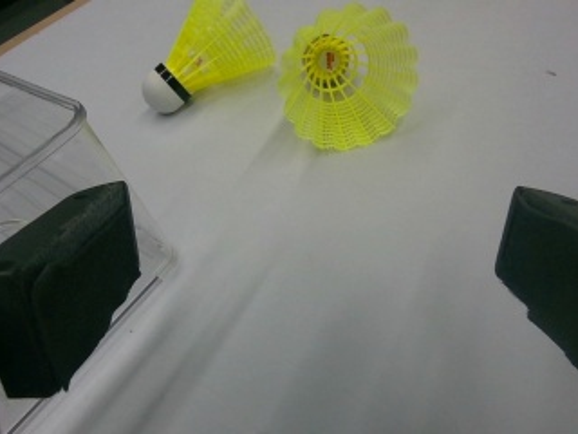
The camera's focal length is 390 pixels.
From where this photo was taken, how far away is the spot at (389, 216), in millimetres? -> From where the picture was taken, the spot at (389, 216) is about 168 millimetres away.
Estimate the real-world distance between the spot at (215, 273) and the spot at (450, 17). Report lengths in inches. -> Straight-line distance, the spot at (215, 273) to the spot at (450, 17): 9.2 inches.
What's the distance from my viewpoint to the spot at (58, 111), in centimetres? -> The spot at (58, 111) appears at a camera distance of 12.6 centimetres.
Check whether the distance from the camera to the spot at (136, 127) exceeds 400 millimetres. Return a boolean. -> False
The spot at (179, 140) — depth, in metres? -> From the viewpoint of this photo, the spot at (179, 140) is 0.233 metres away.
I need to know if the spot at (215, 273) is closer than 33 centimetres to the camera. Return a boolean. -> True
